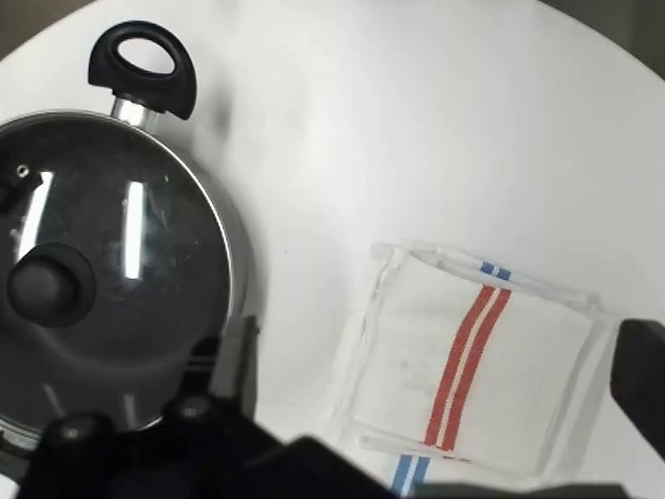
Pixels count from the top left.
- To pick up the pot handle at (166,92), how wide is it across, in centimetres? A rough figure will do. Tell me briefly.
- The pot handle at (166,92) has a width of 5 centimetres.
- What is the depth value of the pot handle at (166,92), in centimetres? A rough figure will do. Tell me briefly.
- The pot handle at (166,92) sits 45 centimetres from the camera.
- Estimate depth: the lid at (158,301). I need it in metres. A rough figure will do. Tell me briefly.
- Measured from the camera, the lid at (158,301) is 0.58 metres away.
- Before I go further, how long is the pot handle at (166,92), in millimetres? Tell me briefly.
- Measured along its longest side, the pot handle at (166,92) is about 76 millimetres.
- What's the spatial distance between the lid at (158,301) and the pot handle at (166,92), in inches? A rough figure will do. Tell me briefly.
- Between the lid at (158,301) and the pot handle at (166,92), the distance is 8 inches.
